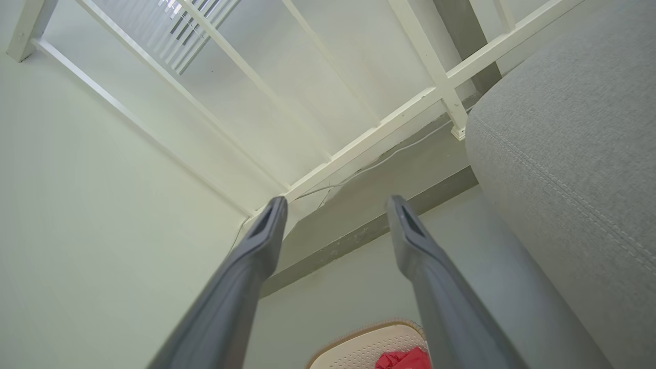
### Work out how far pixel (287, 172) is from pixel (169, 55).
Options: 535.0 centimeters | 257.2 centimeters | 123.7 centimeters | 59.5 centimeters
59.5 centimeters

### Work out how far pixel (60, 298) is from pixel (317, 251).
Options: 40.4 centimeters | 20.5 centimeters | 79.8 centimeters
79.8 centimeters

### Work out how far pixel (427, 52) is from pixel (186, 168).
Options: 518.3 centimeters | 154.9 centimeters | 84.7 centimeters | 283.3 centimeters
84.7 centimeters

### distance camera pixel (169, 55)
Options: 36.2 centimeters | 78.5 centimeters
78.5 centimeters

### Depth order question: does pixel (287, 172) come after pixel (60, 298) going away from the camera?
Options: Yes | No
Yes

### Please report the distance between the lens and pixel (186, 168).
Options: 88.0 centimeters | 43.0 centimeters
88.0 centimeters

